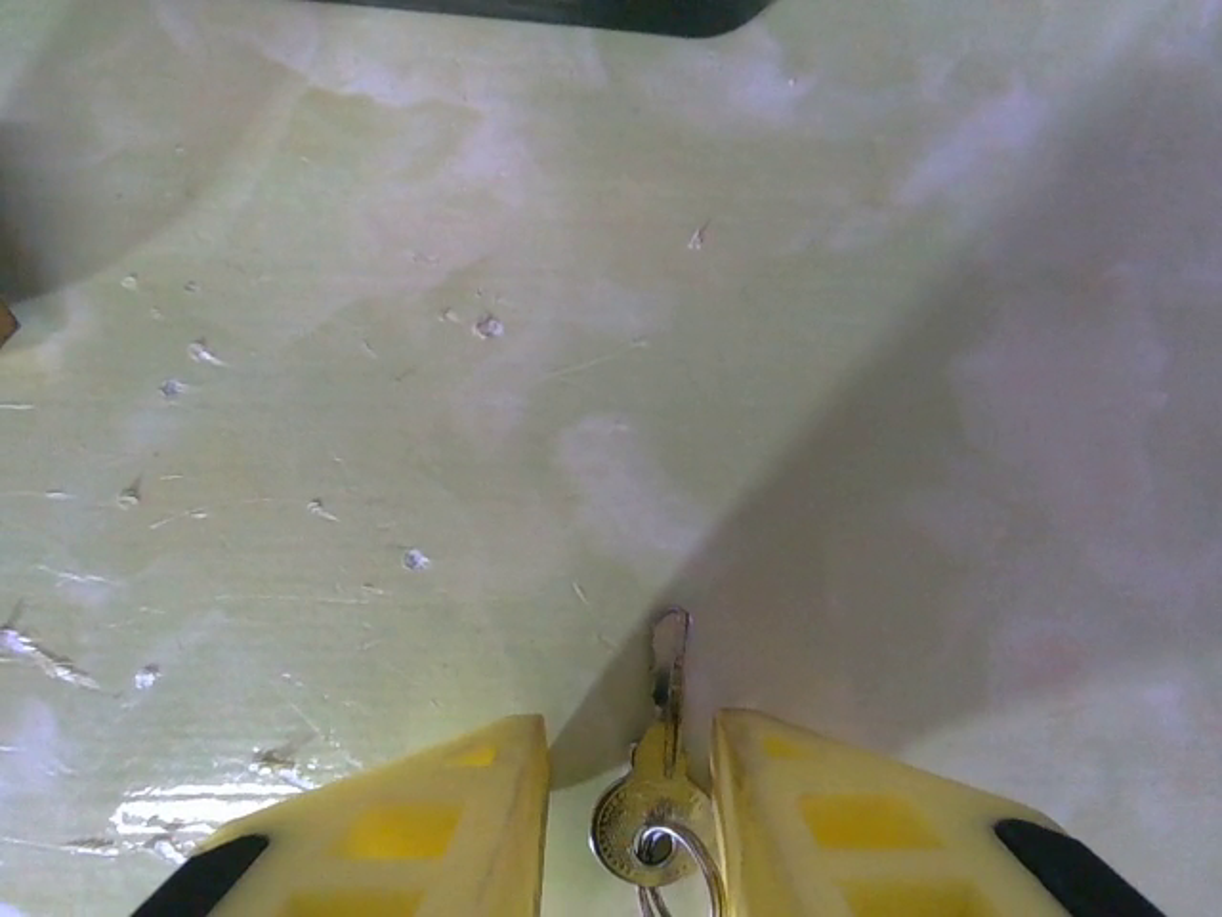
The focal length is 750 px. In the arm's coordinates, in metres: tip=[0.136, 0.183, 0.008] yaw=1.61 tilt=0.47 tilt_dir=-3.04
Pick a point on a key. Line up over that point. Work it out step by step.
Key: at (655, 793)
Spot straight below the gripper: (630, 746)
Error right in the picture ~ 0.003 m
Error up in the picture ~ -0.006 m
Picture right, in the arm's axes = (cos(yaw), sin(yaw)) = (cos(1.61), sin(1.61)) = (-0.039, 0.999)
Picture up, in the arm's axes = (-sin(yaw), cos(yaw)) = (-0.999, -0.039)
Move = error right * picture right + error up * picture up = 0.003 * (-0.039, 0.999) + (-0.006) * (-0.999, -0.039) = (0.006, 0.003) m
Goal = tip + move = (0.136, 0.183) + (0.006, 0.003) = (0.142, 0.186) m
Distance to move = sqrt(0.006**2 + 0.003**2) = 0.007 m
Lined up before the move (within 0.02 m)? 0.007 < 0.02, so yes
